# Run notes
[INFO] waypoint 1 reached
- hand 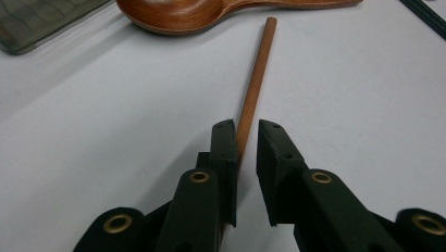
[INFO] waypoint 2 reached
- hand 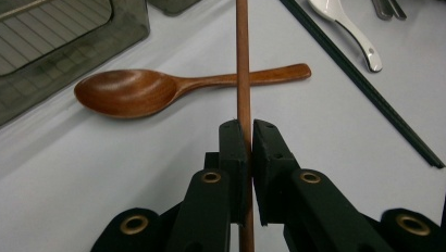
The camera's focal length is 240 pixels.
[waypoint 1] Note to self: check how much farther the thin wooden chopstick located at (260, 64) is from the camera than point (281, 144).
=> about 6 cm
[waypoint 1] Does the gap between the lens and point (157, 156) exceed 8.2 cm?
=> yes
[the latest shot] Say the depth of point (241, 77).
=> about 12 cm
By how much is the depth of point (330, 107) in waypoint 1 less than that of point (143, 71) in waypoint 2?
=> 3 cm
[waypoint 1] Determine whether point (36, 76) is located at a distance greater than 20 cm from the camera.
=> no
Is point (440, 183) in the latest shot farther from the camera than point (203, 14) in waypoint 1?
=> yes
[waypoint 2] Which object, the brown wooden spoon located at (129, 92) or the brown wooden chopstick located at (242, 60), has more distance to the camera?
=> the brown wooden spoon
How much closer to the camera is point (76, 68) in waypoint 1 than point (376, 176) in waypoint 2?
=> 3 cm
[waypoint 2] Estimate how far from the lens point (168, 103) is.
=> about 17 cm
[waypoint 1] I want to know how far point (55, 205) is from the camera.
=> about 10 cm
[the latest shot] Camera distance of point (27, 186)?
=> about 14 cm
